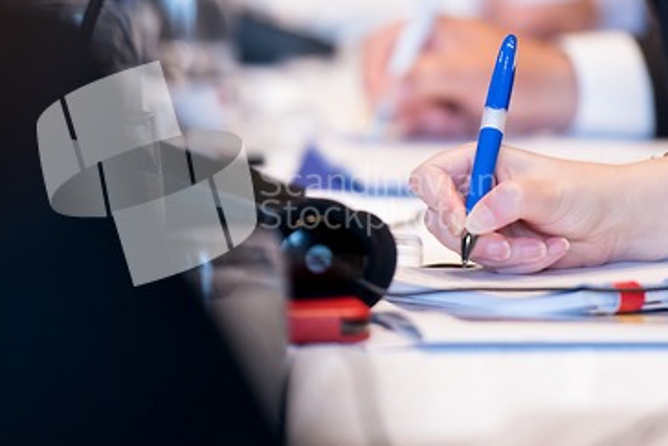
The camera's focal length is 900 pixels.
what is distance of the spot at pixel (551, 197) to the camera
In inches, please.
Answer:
20.1in
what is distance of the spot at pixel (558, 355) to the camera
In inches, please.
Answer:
17.5in
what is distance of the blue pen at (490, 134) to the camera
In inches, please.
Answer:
20.7in
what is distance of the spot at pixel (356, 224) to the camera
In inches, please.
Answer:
18.9in
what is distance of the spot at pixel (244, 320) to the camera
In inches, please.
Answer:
18.1in
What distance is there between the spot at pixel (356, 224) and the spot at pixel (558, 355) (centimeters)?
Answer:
12.0cm
